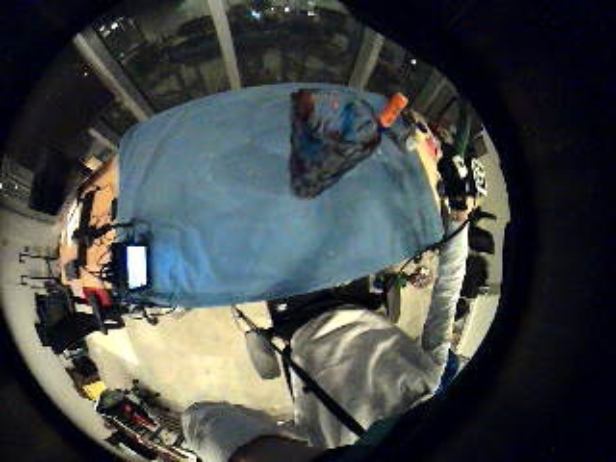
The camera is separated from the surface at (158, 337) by 122.3cm.
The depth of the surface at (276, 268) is 35.9cm.
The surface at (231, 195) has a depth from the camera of 38.8cm.
